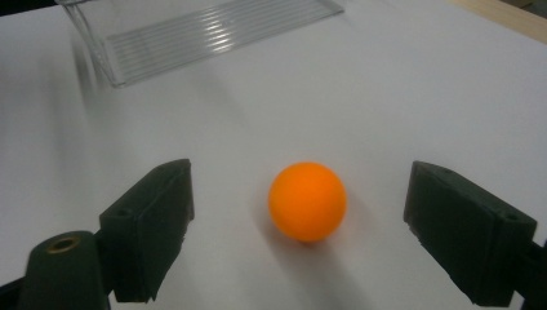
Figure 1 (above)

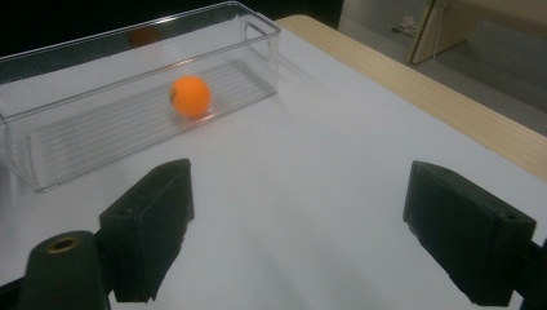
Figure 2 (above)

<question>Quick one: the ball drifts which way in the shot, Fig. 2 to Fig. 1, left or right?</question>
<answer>Right.</answer>
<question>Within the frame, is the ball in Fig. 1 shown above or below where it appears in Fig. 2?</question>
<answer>Below.</answer>
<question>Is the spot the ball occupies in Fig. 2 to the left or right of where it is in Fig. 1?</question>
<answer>Left.</answer>
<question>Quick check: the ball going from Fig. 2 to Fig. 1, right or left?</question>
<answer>Right.</answer>
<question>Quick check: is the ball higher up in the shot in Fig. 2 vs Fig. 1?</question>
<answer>Yes.</answer>
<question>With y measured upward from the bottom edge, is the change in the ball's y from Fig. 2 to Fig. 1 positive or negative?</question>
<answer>Negative.</answer>
